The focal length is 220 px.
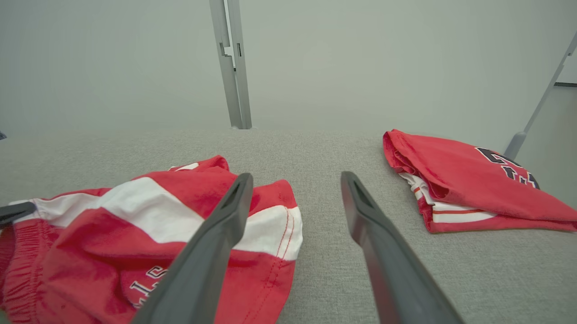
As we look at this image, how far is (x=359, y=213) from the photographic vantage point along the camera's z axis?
0.273 ft

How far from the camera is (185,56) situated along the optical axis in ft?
2.203

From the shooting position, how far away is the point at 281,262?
0.527ft

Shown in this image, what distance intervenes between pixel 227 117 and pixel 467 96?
0.774 metres

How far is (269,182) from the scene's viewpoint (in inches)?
11.60

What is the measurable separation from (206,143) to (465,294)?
0.392 metres

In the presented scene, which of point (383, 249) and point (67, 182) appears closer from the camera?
point (383, 249)

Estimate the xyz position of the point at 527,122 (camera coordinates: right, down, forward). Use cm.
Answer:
(78.8, -13.0, 70.4)

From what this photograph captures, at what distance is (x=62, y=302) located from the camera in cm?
13.3

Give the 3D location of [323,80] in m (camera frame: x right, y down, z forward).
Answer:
(0.106, -0.247, 0.679)

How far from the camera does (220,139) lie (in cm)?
41.4

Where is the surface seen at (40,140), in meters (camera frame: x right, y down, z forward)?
(-0.517, -0.045, 0.436)

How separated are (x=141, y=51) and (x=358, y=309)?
0.843 metres

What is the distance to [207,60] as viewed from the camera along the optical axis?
2.215 ft

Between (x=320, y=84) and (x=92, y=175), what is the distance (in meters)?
0.592

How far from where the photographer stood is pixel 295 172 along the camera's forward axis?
31.6 cm

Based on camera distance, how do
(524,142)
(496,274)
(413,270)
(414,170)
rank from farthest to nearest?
(524,142), (414,170), (496,274), (413,270)

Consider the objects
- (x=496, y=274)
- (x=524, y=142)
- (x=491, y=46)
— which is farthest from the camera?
(x=524, y=142)

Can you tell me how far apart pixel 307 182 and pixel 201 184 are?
15.0 centimetres

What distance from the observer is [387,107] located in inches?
28.00

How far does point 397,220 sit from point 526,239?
0.137 metres

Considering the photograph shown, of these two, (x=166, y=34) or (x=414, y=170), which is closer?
(x=414, y=170)

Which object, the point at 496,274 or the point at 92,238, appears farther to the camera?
the point at 496,274
